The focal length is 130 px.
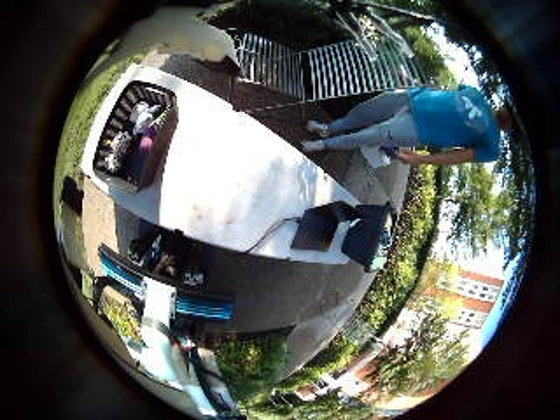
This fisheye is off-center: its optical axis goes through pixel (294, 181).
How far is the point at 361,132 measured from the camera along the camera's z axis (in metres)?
0.798

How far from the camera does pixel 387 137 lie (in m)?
0.638

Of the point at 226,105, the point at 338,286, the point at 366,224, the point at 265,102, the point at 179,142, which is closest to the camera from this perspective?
the point at 179,142

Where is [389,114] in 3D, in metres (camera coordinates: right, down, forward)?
(0.656, -0.537, 0.670)

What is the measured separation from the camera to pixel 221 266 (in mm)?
989

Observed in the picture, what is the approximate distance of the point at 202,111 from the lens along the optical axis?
0.417 m

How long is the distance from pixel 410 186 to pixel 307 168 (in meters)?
4.508

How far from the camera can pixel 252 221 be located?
603 millimetres

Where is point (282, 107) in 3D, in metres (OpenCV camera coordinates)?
(-0.092, -0.818, 1.105)

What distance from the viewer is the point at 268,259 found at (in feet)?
4.049

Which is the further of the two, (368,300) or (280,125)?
(368,300)

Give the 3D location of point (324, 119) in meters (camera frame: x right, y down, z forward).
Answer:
(0.374, -0.858, 1.375)

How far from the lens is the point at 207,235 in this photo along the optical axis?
1.646ft

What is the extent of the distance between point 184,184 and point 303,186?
577 millimetres

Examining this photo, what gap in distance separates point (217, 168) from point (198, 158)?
9.1 cm

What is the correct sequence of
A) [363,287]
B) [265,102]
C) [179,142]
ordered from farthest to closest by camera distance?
[363,287] → [265,102] → [179,142]

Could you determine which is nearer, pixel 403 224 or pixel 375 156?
pixel 375 156

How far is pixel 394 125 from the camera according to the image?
579mm

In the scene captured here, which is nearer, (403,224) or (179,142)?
(179,142)

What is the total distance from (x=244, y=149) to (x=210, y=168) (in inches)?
6.44

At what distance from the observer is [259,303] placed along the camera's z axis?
4.005ft

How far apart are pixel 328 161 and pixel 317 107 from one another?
25.17 inches

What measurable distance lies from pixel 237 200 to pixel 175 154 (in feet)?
1.053
